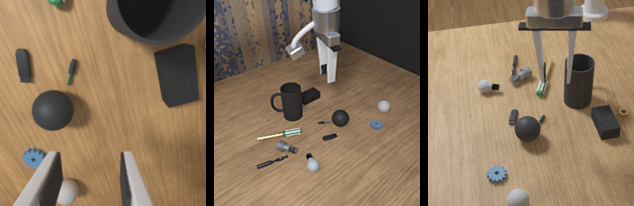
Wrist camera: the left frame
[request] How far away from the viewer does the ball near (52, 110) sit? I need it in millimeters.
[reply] Somewhere near 211 mm.
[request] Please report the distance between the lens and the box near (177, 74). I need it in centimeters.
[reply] It's about 21.8 cm away.
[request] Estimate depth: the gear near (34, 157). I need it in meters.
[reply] The gear near (34, 157) sits about 0.296 m away.
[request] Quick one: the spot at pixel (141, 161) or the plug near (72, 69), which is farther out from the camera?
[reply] The spot at pixel (141, 161) is further.
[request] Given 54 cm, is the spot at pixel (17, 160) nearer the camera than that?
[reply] Yes
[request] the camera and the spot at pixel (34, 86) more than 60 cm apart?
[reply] No
